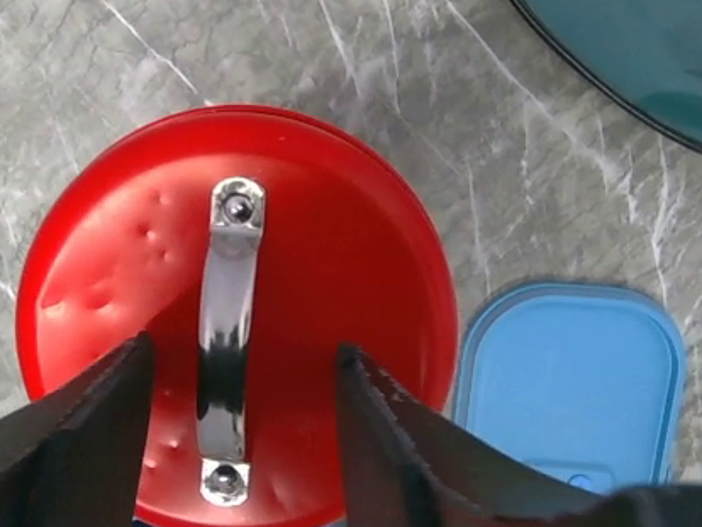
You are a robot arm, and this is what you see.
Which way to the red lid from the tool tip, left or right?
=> That's right.
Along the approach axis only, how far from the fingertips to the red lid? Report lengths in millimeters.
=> Still 14 mm.
